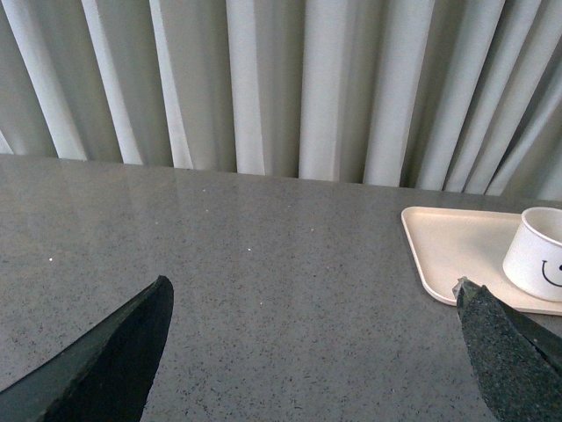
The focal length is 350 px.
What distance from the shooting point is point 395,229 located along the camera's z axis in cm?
55.8

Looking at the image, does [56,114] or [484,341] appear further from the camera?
[56,114]

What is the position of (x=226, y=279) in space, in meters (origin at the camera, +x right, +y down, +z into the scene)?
(-0.068, 0.080, 0.449)

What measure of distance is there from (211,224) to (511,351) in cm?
50.4

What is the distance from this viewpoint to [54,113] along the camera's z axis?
2.303ft

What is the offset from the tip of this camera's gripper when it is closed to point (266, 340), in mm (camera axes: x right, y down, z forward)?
(-24, 109, 267)

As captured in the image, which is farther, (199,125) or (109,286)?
(199,125)

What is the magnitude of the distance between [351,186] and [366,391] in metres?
0.428

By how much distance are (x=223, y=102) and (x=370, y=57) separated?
0.280 m

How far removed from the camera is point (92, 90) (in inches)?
27.42

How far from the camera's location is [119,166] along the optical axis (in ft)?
2.426

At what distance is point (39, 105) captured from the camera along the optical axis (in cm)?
72.5

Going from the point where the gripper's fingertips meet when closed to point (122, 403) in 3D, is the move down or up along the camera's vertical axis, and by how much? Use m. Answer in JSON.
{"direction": "down", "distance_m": 0.019}

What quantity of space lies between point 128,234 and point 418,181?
0.543 m

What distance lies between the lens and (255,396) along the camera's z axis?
12.42 inches

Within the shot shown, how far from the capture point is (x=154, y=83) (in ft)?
2.165

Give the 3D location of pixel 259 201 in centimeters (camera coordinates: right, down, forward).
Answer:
(-3.7, -2.6, 62.4)

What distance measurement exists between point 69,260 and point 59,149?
15.85 inches

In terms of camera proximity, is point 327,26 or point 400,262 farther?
point 327,26

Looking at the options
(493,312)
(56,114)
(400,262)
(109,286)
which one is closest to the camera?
(493,312)

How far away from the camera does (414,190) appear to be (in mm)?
675

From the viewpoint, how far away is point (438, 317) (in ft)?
1.317

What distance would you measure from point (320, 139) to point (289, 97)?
0.098 m

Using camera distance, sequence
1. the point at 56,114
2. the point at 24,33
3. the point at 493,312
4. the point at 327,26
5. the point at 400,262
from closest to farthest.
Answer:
the point at 493,312 → the point at 400,262 → the point at 327,26 → the point at 24,33 → the point at 56,114

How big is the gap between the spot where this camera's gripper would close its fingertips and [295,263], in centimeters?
37.9

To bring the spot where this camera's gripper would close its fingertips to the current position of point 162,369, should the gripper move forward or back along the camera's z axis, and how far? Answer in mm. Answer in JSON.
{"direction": "forward", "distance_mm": 233}

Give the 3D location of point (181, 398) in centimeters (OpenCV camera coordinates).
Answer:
(-8.9, 16.3, 31.1)
